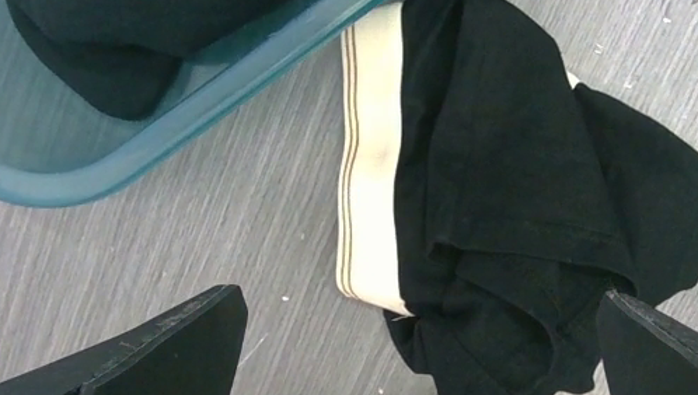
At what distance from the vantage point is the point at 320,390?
338mm

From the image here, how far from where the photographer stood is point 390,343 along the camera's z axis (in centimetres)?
32.6

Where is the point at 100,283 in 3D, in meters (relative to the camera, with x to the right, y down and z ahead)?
(-0.143, 0.051, 0.371)

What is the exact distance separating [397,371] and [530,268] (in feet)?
0.394

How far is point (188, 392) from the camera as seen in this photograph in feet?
0.389

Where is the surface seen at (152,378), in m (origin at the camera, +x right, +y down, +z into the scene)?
(-0.032, 0.030, 0.104)

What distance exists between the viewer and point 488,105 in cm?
26.8

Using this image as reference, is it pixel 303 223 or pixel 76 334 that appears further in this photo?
pixel 76 334

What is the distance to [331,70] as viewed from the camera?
32.2 centimetres

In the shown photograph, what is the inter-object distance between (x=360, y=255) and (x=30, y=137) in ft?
0.690

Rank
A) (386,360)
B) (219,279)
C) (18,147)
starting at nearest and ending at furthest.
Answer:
(18,147) → (386,360) → (219,279)

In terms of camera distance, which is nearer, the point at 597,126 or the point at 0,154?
the point at 597,126

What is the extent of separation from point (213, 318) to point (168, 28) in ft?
0.553

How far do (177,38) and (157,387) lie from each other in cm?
19.4

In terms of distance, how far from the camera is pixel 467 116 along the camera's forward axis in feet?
0.887

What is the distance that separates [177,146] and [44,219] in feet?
0.548

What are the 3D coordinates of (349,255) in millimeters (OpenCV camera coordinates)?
(1, 28, 295)

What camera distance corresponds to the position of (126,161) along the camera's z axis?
0.855 ft

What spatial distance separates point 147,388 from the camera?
103 mm

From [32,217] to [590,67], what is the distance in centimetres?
32.4

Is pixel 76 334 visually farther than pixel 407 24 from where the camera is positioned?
Yes

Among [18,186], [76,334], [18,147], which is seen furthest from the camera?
[76,334]

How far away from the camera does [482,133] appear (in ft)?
0.877
